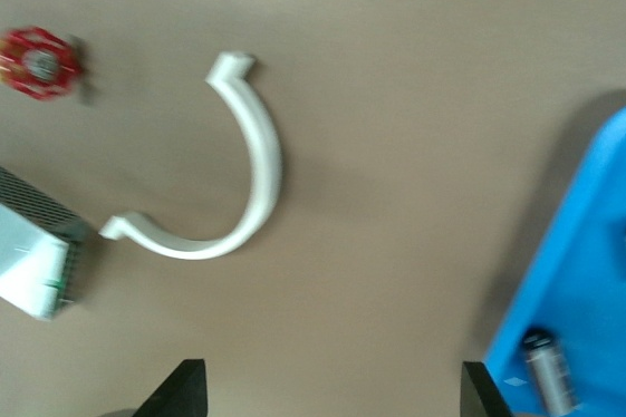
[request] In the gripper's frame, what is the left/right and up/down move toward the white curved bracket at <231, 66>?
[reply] The alignment correction needed for the white curved bracket at <231, 66> in gripper coordinates is 7.8 centimetres left and 15.6 centimetres up.
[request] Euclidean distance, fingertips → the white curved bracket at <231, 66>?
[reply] The white curved bracket at <231, 66> is 22.6 centimetres away.
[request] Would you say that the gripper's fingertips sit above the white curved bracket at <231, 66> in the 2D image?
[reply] No.
